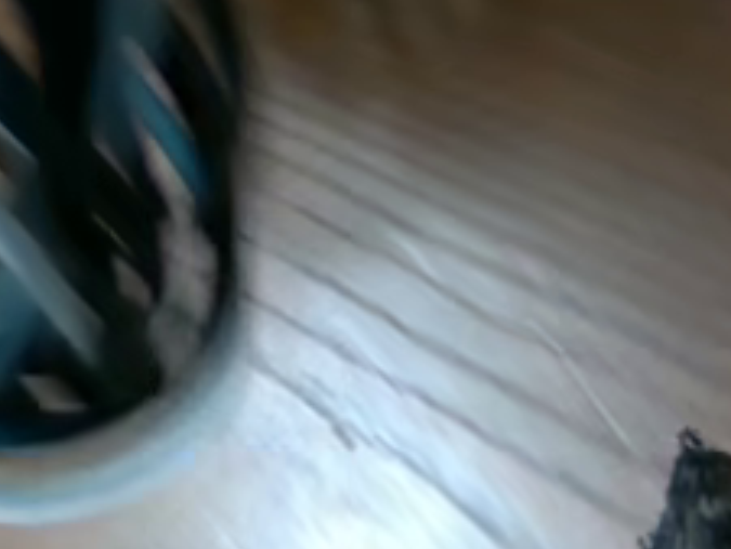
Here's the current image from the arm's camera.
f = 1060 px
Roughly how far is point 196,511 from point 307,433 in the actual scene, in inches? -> ~1.1 inches
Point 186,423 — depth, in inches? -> ~7.1 inches
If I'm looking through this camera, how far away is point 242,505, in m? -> ~0.180 meters
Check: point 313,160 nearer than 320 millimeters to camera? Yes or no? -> yes
